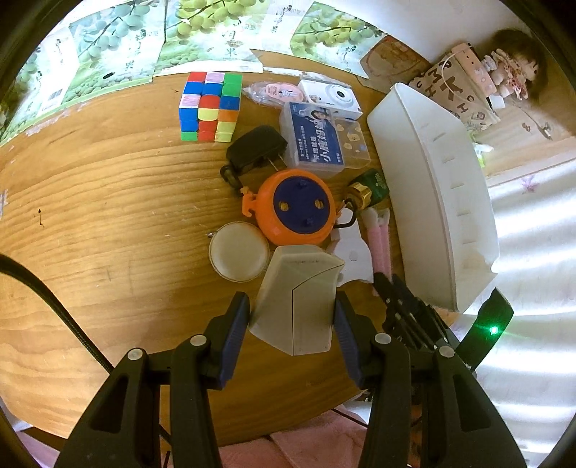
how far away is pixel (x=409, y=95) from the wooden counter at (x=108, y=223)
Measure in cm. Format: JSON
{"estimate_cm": 41.0}
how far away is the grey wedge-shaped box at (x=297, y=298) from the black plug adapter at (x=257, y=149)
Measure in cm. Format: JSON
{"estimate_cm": 15.1}
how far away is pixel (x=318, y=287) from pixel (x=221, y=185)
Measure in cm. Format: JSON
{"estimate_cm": 14.9}
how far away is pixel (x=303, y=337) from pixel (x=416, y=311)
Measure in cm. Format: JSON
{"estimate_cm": 17.7}
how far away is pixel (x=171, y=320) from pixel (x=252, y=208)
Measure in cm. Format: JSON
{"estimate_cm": 12.5}
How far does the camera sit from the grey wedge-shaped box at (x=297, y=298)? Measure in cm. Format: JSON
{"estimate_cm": 10.2}
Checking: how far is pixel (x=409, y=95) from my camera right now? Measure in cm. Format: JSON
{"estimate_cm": 24.0}
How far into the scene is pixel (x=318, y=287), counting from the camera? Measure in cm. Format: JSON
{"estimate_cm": 10.1}
